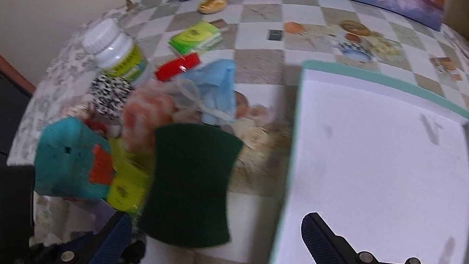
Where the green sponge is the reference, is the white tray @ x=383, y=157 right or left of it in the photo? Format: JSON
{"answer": "right"}
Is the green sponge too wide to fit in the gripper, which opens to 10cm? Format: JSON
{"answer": false}
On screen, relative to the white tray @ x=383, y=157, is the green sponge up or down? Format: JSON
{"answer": "down"}
